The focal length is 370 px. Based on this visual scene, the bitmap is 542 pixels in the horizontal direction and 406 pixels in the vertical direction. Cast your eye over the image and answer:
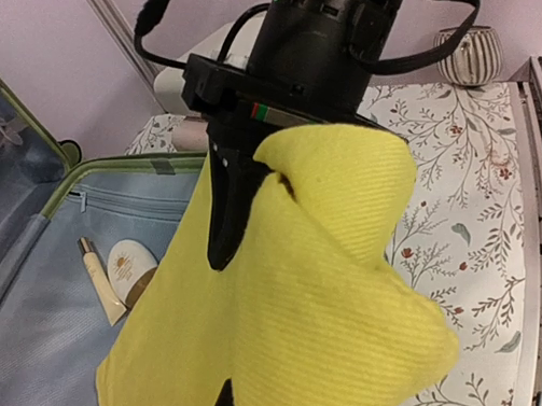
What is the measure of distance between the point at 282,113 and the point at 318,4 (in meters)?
0.048

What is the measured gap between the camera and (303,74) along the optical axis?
0.139 metres

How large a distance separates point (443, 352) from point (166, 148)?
653 mm

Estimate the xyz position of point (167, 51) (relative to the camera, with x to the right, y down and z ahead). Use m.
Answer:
(-0.217, -0.320, 0.708)

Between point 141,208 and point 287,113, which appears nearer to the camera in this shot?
point 287,113

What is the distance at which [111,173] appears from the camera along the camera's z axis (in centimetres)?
46.4

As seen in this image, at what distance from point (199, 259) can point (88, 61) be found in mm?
626

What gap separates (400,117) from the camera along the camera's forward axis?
18.23 inches

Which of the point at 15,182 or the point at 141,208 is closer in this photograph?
the point at 141,208

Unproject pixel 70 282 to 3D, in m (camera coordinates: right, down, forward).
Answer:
(-0.247, 0.097, 0.400)

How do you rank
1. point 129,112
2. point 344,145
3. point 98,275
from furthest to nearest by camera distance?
point 129,112 → point 98,275 → point 344,145

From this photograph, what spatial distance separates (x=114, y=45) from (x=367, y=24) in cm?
71.5

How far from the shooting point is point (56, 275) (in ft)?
1.339

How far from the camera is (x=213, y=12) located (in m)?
0.598

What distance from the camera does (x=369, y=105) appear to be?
507 mm

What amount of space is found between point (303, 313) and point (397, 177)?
0.119 ft

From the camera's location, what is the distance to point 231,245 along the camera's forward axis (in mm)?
170

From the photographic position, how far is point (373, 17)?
0.132 metres

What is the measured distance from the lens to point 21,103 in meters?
0.435

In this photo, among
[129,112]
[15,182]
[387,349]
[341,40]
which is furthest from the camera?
[129,112]

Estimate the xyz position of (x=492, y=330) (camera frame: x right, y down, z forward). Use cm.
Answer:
(18.5, 10.5, 25.5)

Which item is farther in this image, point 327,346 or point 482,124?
point 482,124

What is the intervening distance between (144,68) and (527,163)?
28.96 inches
